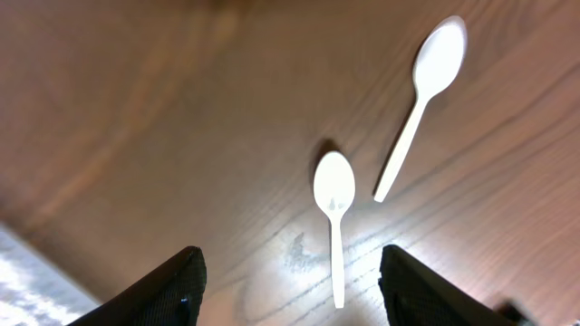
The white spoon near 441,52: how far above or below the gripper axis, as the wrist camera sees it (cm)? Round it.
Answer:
5 cm up
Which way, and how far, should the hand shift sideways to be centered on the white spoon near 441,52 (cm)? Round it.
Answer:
13 cm right
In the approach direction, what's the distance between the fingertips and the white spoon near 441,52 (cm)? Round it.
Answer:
20 cm
